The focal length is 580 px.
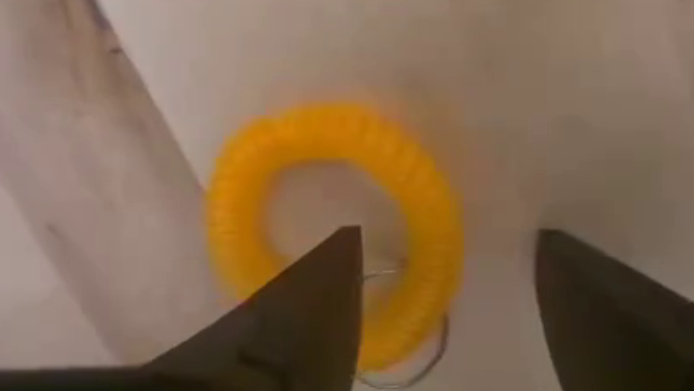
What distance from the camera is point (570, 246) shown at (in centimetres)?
9.4

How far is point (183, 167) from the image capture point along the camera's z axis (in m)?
0.12

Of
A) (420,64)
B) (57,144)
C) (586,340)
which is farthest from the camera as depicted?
(57,144)

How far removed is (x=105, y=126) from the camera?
0.412 ft

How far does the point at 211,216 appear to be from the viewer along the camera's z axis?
0.389 feet

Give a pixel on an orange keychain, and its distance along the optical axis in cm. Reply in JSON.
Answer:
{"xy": [432, 225], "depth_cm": 10.7}

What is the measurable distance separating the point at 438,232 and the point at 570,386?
0.112 ft

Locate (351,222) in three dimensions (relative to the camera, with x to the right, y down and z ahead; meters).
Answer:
(0.001, 0.005, 0.117)

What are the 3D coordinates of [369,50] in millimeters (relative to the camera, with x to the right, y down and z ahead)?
(4, -27, 105)

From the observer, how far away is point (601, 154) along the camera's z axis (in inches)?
4.00

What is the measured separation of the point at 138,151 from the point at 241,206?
0.090ft

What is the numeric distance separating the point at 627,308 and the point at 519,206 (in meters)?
0.04

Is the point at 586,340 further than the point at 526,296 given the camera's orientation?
No

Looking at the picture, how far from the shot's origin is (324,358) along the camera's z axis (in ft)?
0.24

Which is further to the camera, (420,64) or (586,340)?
(420,64)

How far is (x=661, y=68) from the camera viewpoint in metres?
0.09

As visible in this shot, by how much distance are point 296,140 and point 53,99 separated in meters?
0.06

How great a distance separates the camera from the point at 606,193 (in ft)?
0.34
